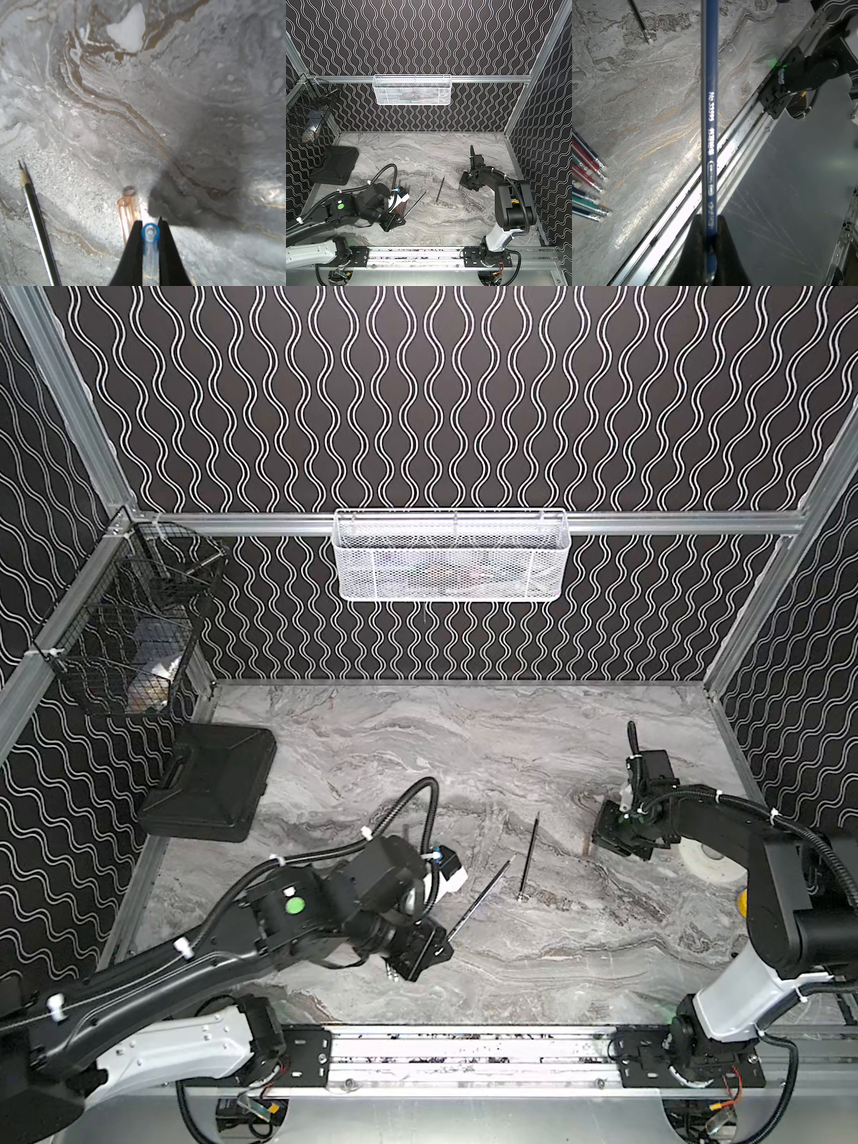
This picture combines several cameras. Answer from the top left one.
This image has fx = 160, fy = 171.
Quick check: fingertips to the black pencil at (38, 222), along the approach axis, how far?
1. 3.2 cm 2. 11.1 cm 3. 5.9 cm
1. 3.2 cm
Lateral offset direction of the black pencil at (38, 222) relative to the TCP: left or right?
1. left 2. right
1. left
